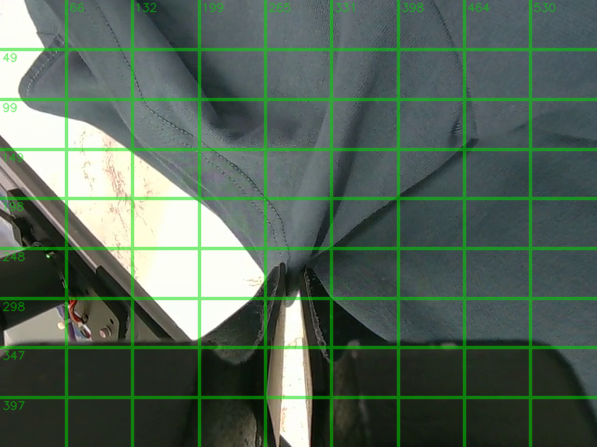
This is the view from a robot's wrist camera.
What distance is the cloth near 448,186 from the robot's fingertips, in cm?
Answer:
About 6.8 cm.
